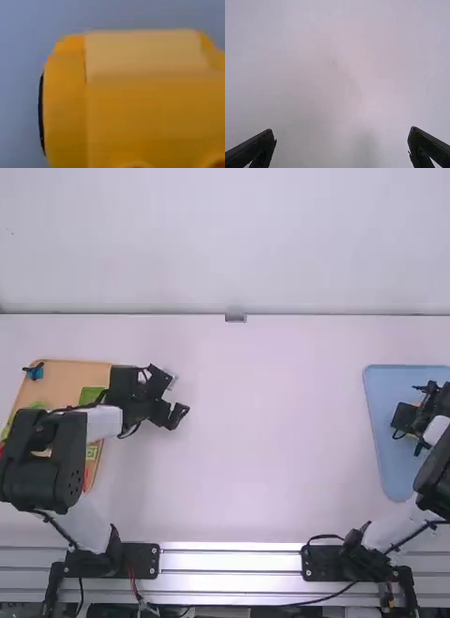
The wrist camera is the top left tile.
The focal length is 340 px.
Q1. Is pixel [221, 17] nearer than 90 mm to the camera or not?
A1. nope

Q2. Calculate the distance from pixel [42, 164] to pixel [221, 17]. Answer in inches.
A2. 3.5

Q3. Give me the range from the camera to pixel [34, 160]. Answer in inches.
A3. 4.9

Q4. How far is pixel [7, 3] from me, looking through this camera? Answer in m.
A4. 0.130

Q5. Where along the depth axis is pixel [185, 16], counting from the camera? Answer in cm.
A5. 13.4

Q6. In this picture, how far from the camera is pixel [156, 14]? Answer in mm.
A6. 133

